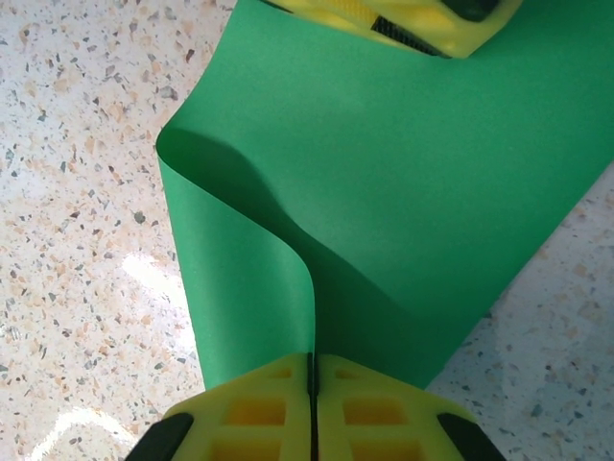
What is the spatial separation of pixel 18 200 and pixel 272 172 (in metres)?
0.087

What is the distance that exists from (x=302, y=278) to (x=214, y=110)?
5.1 centimetres

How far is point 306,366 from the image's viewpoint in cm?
8.1

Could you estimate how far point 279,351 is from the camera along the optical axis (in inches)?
3.92

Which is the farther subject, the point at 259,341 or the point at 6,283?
the point at 6,283

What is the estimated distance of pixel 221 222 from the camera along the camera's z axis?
0.324 feet

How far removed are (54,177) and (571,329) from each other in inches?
5.90

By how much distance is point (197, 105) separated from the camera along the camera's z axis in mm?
103

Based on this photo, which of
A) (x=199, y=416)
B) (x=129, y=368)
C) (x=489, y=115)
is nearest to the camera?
(x=199, y=416)

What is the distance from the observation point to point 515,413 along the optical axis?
91 mm

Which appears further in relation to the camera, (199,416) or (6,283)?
(6,283)

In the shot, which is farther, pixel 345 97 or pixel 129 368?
pixel 129 368

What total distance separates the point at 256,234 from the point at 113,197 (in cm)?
4.9

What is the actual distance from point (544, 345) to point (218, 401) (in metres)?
0.076

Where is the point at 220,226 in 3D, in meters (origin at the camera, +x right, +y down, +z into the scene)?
(-0.023, -0.002, 0.099)

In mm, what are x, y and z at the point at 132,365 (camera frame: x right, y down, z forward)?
(-54, 40, 115)

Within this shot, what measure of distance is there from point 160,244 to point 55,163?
4.4 centimetres

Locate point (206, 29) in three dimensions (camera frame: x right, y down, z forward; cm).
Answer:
(-2.8, -5.6, 10.2)

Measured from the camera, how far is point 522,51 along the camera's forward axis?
82 mm

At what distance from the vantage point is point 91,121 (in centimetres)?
11.2

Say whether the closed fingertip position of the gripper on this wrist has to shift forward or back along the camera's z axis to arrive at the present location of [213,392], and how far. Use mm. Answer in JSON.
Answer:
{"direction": "back", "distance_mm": 23}

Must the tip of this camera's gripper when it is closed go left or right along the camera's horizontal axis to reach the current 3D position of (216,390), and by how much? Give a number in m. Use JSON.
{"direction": "left", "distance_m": 0.019}

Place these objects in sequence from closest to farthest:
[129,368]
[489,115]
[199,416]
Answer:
[199,416]
[489,115]
[129,368]

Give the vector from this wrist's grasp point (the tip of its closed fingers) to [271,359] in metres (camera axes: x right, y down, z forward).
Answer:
(-0.011, -0.001, 0.007)

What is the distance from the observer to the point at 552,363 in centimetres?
8.9

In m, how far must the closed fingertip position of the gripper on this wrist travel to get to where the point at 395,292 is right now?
0.029

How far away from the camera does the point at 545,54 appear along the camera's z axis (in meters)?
0.081
